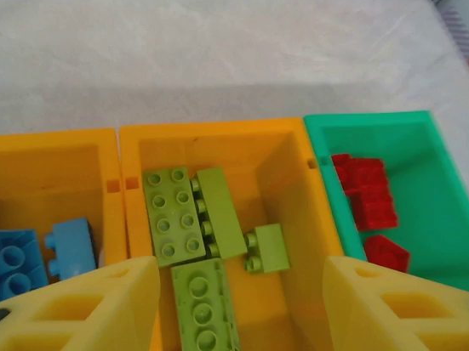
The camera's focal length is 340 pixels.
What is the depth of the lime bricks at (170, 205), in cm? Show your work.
Actual size ≈ 6.2 cm
Edges: (163, 169), (181, 261)
Size in pixels = √((181 − 163)² + (261 − 169)²) = 94 px
Depth = focal length × actual size / size in pixels = 340 × 6.2 / 94 = 22.4 cm
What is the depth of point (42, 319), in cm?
6.2
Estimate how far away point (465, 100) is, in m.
0.421
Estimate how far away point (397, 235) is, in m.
0.297
